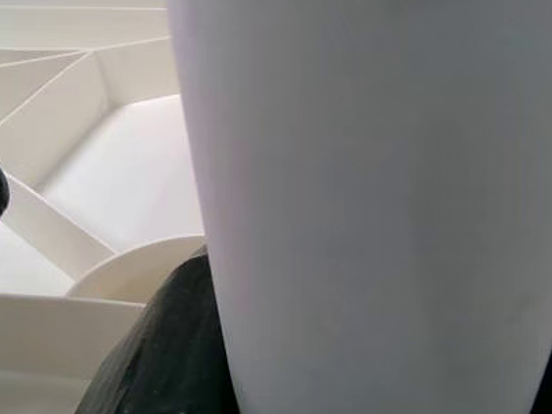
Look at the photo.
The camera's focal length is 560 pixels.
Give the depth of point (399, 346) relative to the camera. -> Roughly 5.0 cm from the viewpoint.
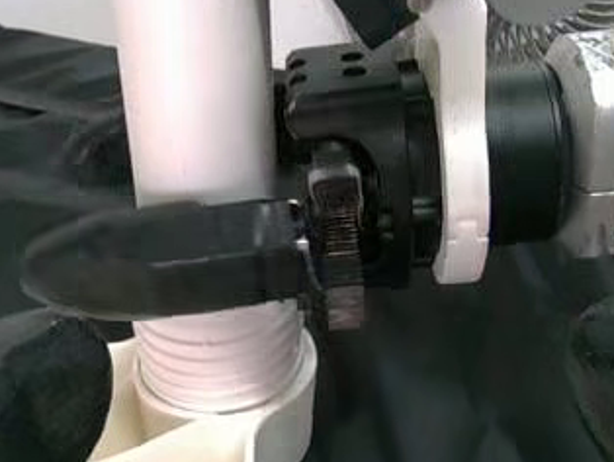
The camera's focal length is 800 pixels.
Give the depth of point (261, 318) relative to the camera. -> Roughly 22.0 cm from the viewpoint.
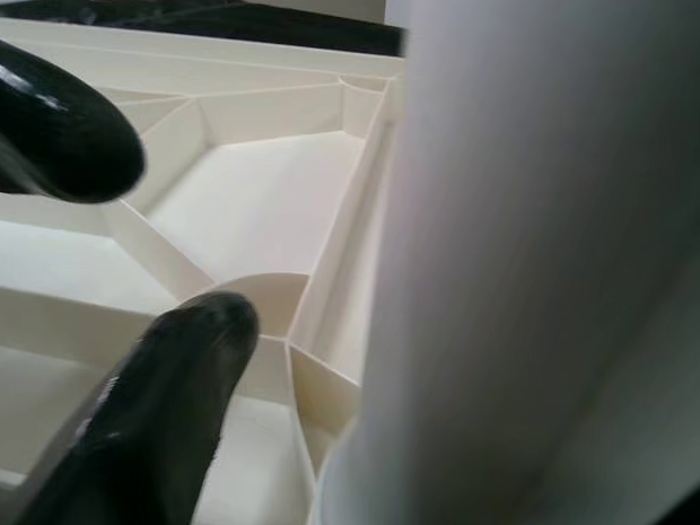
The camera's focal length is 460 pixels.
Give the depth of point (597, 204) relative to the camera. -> Roughly 6.2 cm from the viewpoint.
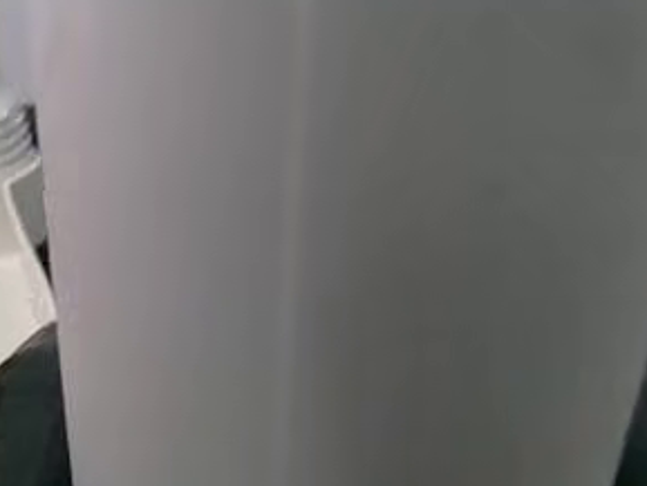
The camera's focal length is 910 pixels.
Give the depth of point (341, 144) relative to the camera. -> Roughly 5.1 cm from the viewpoint.
